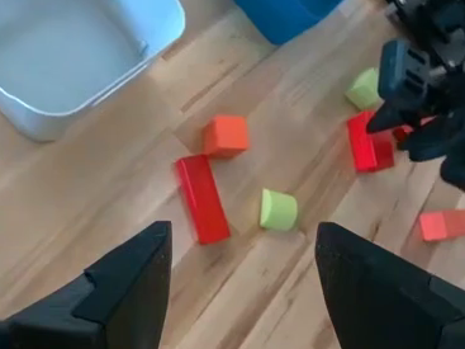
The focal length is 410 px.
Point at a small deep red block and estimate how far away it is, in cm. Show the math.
Pixel: (202, 198)
Edges: (189, 158), (215, 241)
Apparent span = √((215 - 189)² + (241 - 158)²) = 87 px
Real span ≈ 7.4 cm
Depth = focal length · real span / apparent span = 410 · 7.4 / 87 = 34.9 cm
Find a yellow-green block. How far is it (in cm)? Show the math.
Pixel: (280, 207)
Edges: (277, 230), (281, 193)
Apparent span = √((281 - 277)² + (230 - 193)²) = 37 px
Real span ≈ 3.4 cm
Depth = focal length · real span / apparent span = 410 · 3.4 / 37 = 37.7 cm
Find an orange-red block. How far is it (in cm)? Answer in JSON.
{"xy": [449, 223], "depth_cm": 45.0}
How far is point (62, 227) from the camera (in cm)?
30.3
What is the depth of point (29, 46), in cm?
32.7
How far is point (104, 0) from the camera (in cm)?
35.1
